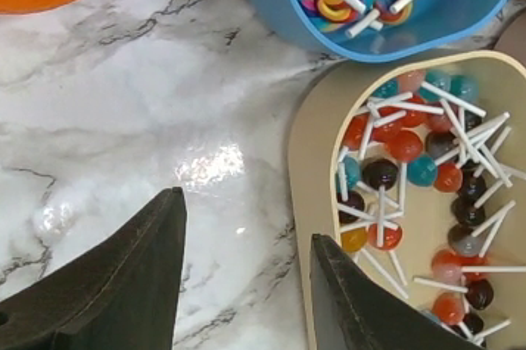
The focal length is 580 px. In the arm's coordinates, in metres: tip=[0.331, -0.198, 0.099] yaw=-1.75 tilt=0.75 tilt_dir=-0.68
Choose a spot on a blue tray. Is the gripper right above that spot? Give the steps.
Blue tray: pixel (458, 8)
Spot straight below the gripper: (166, 180)
Offset right in the image ≈ 0.109 m
Offset up in the image ≈ 0.065 m
Image right, in the arm's axes = (cos(yaw), sin(yaw)) = (cos(-1.75), sin(-1.75)) = (-0.178, -0.984)
Image up, in the arm's axes = (-sin(yaw), cos(yaw)) = (0.984, -0.178)
Move = offset right × image right + offset up × image up = 0.109 × (-0.178, -0.984) + 0.065 × (0.984, -0.178) = (0.045, -0.119) m
New position = tip + move = (0.331, -0.198) + (0.045, -0.119) = (0.376, -0.317) m
Length of the move = √(0.045² + (-0.119)²) = 0.127 m
Lined up (within 0.02 m)? 0.127 ≥ 0.02, so no
